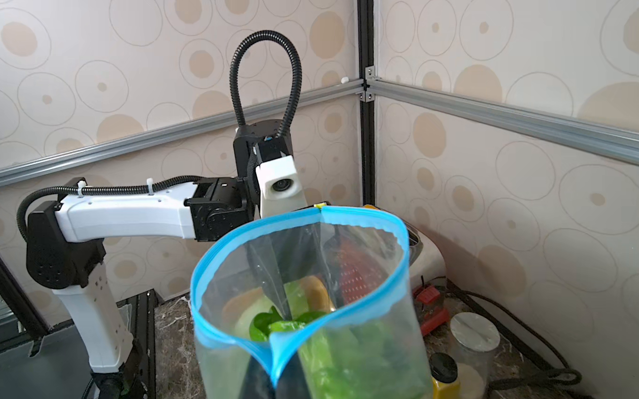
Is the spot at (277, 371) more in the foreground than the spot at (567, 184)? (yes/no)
Yes

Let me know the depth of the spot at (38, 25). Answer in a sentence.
The distance from the camera to the spot at (38, 25) is 0.532m.

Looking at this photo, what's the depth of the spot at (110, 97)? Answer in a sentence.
The camera's distance to the spot at (110, 97) comes out to 0.640m.

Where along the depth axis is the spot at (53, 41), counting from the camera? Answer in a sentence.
Looking through the camera, the spot at (53, 41) is about 0.552m away.

